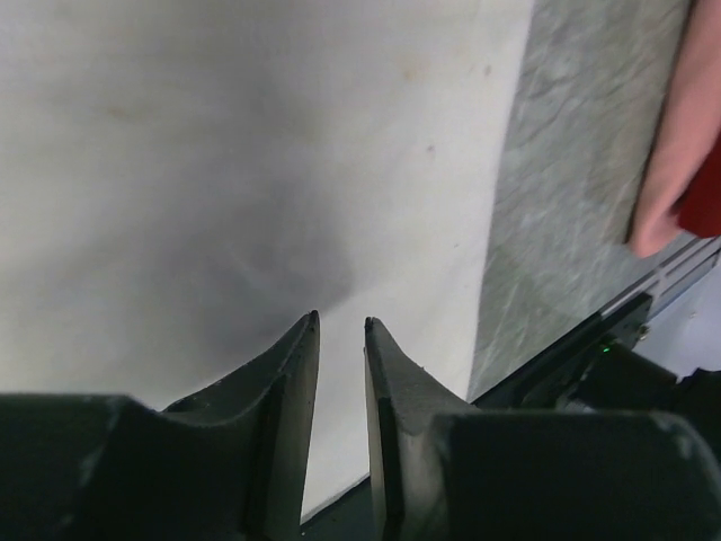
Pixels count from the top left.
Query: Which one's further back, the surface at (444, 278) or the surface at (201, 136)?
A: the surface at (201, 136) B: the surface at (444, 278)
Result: B
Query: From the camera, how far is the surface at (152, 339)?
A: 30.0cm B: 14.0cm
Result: B
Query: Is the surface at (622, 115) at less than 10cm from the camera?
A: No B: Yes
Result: A
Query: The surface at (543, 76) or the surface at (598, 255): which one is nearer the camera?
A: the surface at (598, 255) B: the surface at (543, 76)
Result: B
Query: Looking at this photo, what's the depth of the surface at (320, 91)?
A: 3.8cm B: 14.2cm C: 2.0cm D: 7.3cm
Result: B
